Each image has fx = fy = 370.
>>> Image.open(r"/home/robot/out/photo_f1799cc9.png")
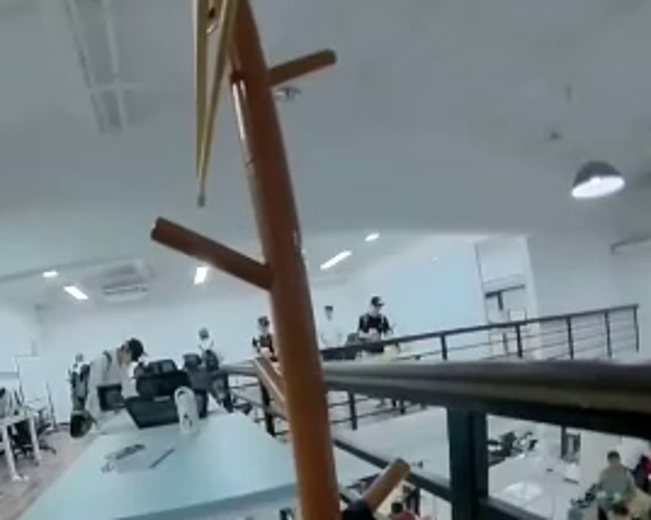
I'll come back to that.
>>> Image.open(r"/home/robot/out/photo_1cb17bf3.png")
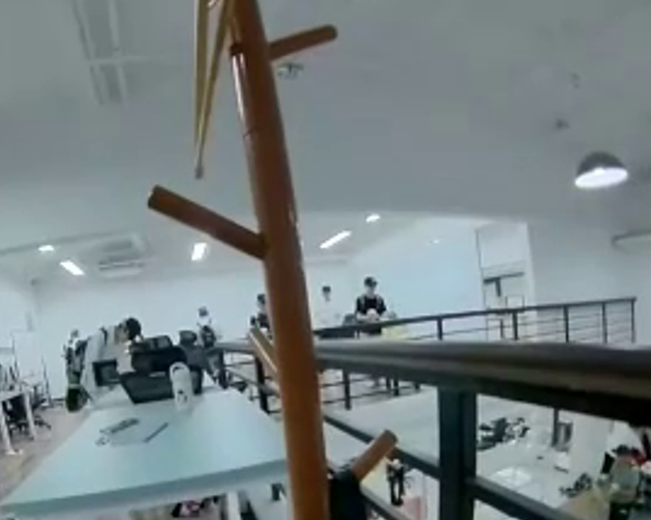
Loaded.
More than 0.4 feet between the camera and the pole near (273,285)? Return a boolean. True
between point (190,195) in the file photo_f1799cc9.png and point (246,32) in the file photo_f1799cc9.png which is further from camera Point (190,195) in the file photo_f1799cc9.png
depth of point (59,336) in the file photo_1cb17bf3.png 13.6 feet
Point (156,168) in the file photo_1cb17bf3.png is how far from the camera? 9.8 feet
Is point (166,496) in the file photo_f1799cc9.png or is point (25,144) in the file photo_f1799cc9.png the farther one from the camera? Point (25,144) in the file photo_f1799cc9.png
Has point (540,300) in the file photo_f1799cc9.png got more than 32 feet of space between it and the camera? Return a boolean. False
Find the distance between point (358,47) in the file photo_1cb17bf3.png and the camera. 10.6 feet
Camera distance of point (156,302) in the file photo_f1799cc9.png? 15.4 feet
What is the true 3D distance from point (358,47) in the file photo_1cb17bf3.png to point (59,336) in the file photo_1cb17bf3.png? 16.1 feet
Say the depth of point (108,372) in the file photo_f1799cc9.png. 8.6 feet
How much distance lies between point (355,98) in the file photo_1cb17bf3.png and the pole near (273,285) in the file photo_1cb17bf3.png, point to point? 11.8 feet
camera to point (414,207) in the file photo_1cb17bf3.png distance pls 12.2 feet
